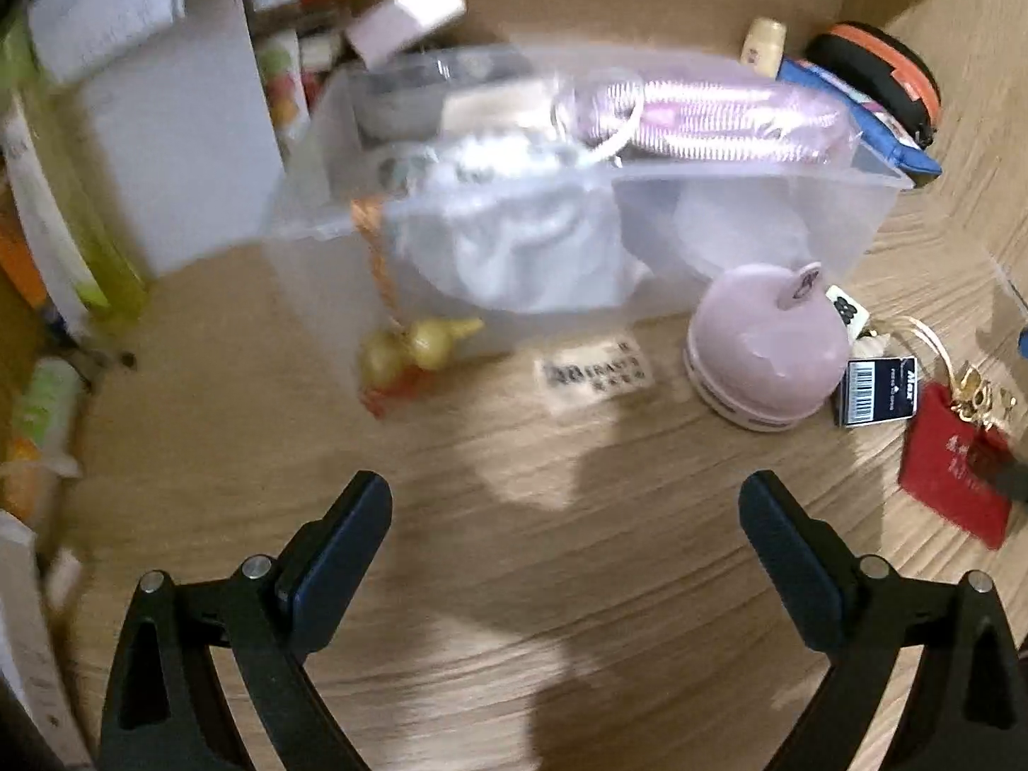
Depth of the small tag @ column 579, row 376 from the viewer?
148 mm
